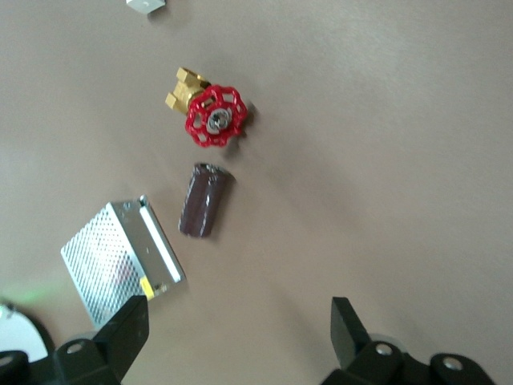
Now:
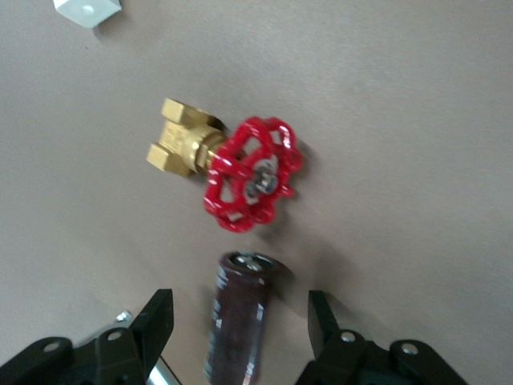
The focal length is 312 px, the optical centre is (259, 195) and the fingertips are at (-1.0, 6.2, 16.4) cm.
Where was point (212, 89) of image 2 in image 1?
[209, 64]
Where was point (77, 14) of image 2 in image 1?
[138, 6]
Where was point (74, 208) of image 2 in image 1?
[121, 127]
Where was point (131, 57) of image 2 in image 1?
[166, 36]
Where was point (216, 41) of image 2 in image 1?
[217, 34]
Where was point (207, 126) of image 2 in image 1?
[199, 86]
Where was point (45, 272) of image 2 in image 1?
[99, 166]
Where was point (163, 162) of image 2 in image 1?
[173, 104]
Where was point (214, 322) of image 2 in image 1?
[186, 198]
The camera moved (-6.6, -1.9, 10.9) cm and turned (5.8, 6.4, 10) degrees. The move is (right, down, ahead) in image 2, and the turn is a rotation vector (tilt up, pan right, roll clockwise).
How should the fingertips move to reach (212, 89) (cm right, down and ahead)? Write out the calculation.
Same point in image 1: (209, 64)
Lens distortion: small
Corrected for the turn = (209, 64) rotated by (-5.8, -6.4, -10) degrees = (156, 110)
Shift in x = 156 - 212 = -56 px
Pixels from centre = 156 - 259 = -103 px
Depth = (focal length * move right - pixels from centre * move ahead) / shift = (312 * (-6.6) - (-103) * 10.9) / (-56) = (-2059.2 - (-1122.7)) / (-56) = -936.5 / (-56) = 16.7 cm
Right of the camera = (x - centre x) * depth / focal length = (212 - 259) * 16.7 / 312 = -2.5 cm
Down from the camera = (y - centre y) * depth / focal length = (89 - 195) * 16.7 / 312 = -5.7 cm
Offset = (right, down, depth) - fingertips = (-2.5, -5.7, 16.7) - (-1.0, 6.2, 16.4) = (-1.5, -11.9, 0.3) cm
Between the fingers? no
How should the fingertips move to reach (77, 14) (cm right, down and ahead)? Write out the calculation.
Same point in image 1: (138, 6)
Lens distortion: small
Corrected for the turn = (138, 6) rotated by (-5.8, -6.4, -10) degrees = (75, 64)
Shift in y = 64 - 14 = 50 px
Pixels from centre = 64 - 195 = -131 px
Depth = (focal length * move down - pixels from centre * move ahead) / shift = (312 * (-1.9) - (-131) * 10.9) / 50 = (-592.8 - (-1427.9)) / 50 = 835.1 / 50 = 16.7 cm
Right of the camera: about -9.9 cm
Down from the camera: about -9.8 cm
Offset = (right, down, depth) - fingertips = (-9.9, -9.8, 16.7) - (-1.0, 6.2, 16.4) = (-8.9, -16.0, 0.3) cm
Between the fingers? no
